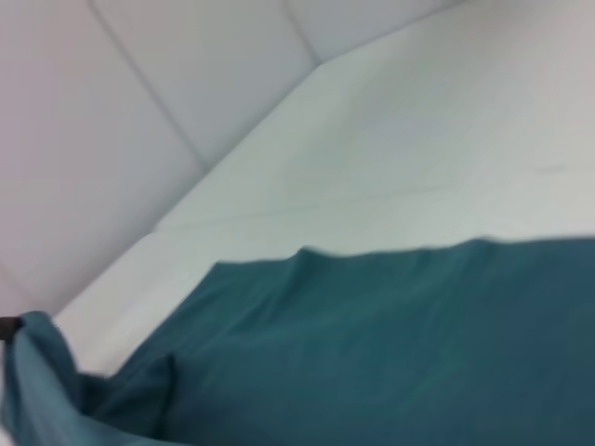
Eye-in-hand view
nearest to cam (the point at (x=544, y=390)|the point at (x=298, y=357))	the point at (x=544, y=390)
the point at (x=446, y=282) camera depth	41.8 centimetres
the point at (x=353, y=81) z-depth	104.8 centimetres
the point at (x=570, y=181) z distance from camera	45.2 centimetres
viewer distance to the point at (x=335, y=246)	57.6 centimetres
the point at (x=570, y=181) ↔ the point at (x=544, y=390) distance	21.5 centimetres
